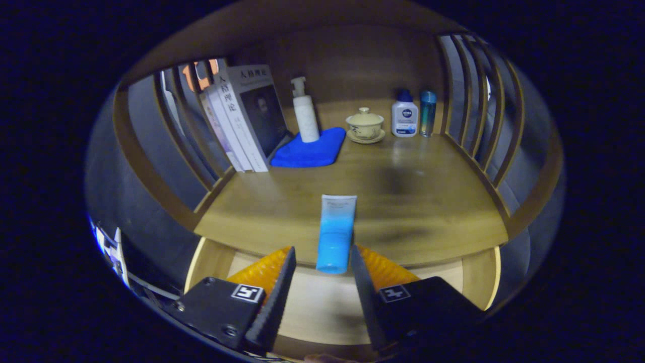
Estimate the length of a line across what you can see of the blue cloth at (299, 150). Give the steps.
Physical size ≈ 14.2 cm
Opposite edges: (274, 155), (341, 144)
Apparent size = √((341 - 274)² + (155 - 144)²) = 68 px
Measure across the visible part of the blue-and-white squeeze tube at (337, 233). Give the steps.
Physical size ≈ 3.2 cm
Opposite edges: (320, 232), (351, 235)
Apparent size = √((351 - 320)² + (235 - 232)²) = 31 px
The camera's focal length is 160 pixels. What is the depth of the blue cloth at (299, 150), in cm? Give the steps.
Distance = focal length · physical size / apparent size = 160 · 14.2 / 68 = 33.4 cm
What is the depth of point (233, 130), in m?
0.25
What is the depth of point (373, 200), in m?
0.22
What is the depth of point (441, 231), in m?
0.15
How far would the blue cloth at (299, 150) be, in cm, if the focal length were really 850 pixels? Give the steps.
Distance = focal length · physical size / apparent size = 850 · 14.2 / 68 = 177.5 cm
